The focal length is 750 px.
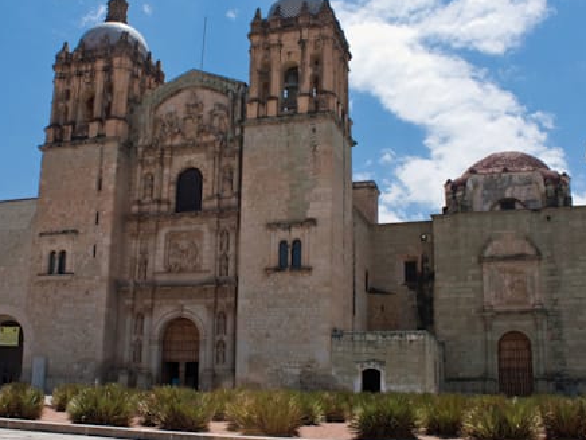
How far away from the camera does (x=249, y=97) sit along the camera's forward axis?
29491 millimetres

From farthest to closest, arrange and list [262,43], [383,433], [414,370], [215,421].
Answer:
[262,43] > [414,370] > [215,421] > [383,433]

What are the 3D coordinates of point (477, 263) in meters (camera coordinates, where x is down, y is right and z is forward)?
(1.68, 7.23, 29.65)

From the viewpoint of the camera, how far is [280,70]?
29743mm

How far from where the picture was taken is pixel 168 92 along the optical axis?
31931mm

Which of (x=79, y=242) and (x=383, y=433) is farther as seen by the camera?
(x=79, y=242)

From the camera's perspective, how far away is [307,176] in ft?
91.1

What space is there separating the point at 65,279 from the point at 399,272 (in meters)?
14.0

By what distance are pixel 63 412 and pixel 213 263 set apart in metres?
13.4

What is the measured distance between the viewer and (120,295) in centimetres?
3030

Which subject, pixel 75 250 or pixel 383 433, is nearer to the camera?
pixel 383 433

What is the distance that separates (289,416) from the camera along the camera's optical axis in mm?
12770

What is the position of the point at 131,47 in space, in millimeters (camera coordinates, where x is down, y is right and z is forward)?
(-7581, -7137, 32946)

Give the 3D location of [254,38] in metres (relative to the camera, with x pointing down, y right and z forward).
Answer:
(-7.40, -1.56, 30.54)

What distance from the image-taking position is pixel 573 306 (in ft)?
92.3

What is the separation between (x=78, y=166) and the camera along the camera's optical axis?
103 feet

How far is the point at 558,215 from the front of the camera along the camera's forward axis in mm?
28995

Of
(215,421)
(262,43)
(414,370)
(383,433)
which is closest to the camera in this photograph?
(383,433)

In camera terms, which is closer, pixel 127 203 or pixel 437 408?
pixel 437 408

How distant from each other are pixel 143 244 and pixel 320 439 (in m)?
19.7

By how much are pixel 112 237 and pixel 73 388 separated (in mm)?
13084

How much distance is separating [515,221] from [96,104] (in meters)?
18.0

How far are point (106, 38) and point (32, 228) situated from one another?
9.03 metres
